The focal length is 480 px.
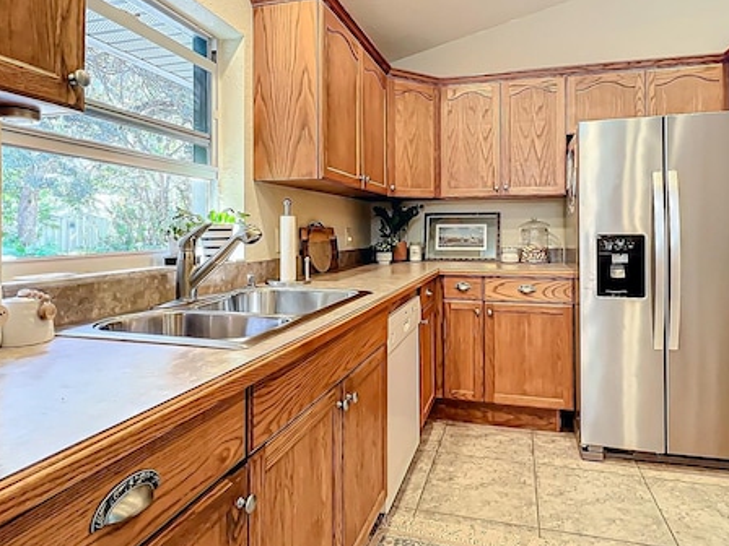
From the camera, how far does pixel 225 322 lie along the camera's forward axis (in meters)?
1.52

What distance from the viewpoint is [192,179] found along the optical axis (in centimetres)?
203

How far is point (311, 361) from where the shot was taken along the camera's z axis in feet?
3.89

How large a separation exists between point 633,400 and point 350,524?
5.21ft

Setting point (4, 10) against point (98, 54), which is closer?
point (4, 10)

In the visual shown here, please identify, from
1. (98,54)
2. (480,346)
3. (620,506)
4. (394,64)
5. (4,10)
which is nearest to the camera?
(4,10)

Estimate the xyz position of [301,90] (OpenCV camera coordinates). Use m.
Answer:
(-0.27, -0.80, 2.04)

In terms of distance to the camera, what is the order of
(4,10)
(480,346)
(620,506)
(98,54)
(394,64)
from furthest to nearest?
(394,64), (480,346), (620,506), (98,54), (4,10)

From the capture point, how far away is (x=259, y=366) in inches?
36.7

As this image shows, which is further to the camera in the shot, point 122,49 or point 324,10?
point 324,10

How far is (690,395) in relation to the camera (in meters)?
2.21

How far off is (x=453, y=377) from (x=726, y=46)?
9.22 ft

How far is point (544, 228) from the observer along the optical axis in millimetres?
3365

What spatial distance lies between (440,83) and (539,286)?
5.17 feet

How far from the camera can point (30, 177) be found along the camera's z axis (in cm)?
141

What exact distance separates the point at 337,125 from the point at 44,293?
1.39 meters

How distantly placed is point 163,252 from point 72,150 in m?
0.46

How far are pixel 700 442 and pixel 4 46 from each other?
9.38 feet

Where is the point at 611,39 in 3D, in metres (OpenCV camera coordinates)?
(1.72, -1.63, 3.06)

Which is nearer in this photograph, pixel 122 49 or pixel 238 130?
pixel 122 49

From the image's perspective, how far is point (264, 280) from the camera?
7.35ft

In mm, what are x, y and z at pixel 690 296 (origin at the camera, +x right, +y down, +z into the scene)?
(1557, 110, 2156)

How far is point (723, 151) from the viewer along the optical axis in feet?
6.69
